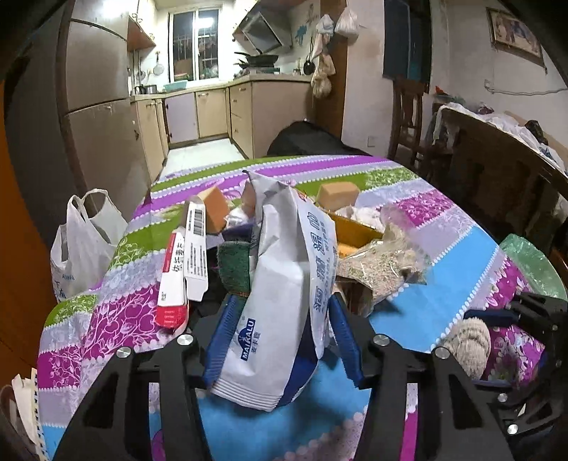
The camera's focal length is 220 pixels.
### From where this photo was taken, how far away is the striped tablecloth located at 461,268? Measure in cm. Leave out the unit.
20.5

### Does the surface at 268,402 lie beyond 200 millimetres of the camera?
no

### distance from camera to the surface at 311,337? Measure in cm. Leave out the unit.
9.6

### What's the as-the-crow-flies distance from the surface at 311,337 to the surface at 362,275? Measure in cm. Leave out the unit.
6.2

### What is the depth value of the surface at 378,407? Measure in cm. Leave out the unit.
4.4

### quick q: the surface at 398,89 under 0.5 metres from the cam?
no

